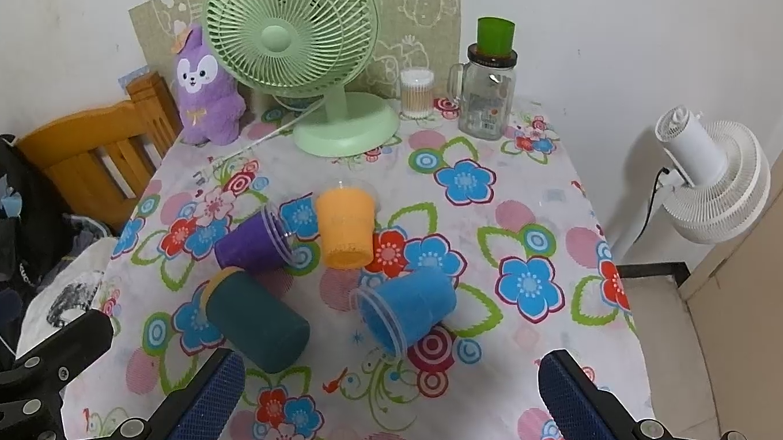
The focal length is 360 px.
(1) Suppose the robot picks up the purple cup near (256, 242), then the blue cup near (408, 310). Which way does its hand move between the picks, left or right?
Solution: right
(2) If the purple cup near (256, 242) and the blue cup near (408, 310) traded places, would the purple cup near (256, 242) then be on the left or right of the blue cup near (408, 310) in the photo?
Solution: right
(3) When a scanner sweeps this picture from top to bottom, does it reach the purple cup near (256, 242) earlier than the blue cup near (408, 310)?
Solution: yes
